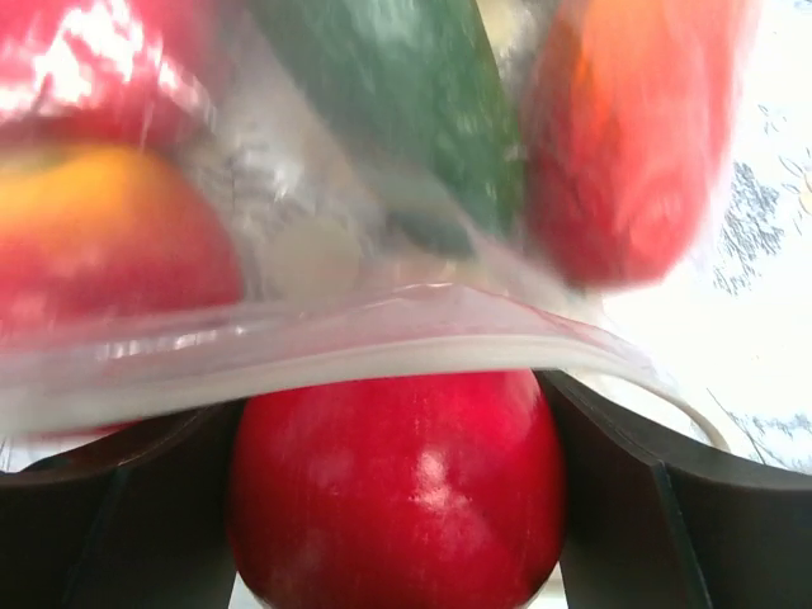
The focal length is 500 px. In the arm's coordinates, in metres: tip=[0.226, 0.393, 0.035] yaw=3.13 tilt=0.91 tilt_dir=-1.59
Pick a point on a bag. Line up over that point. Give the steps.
Bag: pixel (263, 196)
Spot straight below the gripper: (401, 374)
Error right in the image: about -0.044 m
Error up in the image: about 0.055 m
Image right, in the arm's axes = (cos(yaw), sin(yaw)) = (cos(3.13), sin(3.13)) = (-1.000, 0.012)
Image up, in the arm's axes = (-sin(yaw), cos(yaw)) = (-0.012, -1.000)
Move = error right * image right + error up * image up = -0.044 * (-1.000, 0.012) + 0.055 * (-0.012, -1.000) = (0.043, -0.056) m
New position = tip + move = (0.226, 0.393) + (0.043, -0.056) = (0.269, 0.337) m
Distance to move = sqrt(0.043^2 + (-0.056)^2) = 0.071 m
Lined up to begin with (within 0.02 m)? 0.071 >= 0.02, so no
